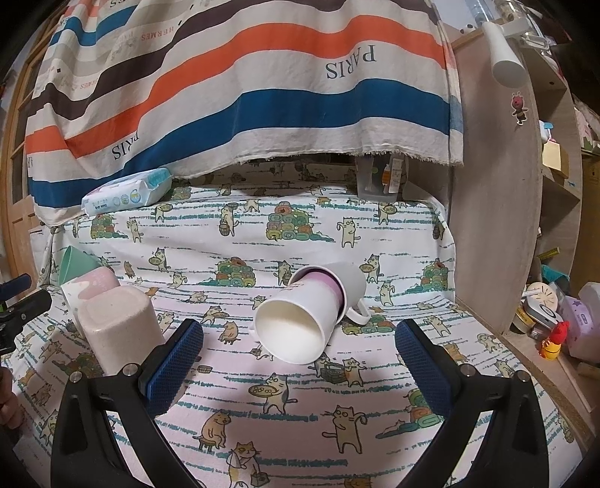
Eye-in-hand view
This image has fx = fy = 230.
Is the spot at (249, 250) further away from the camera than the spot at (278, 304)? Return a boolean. true
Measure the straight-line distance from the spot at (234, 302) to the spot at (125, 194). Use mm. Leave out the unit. 297
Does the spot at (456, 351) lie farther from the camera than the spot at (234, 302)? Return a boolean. false
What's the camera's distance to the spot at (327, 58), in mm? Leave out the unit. 303
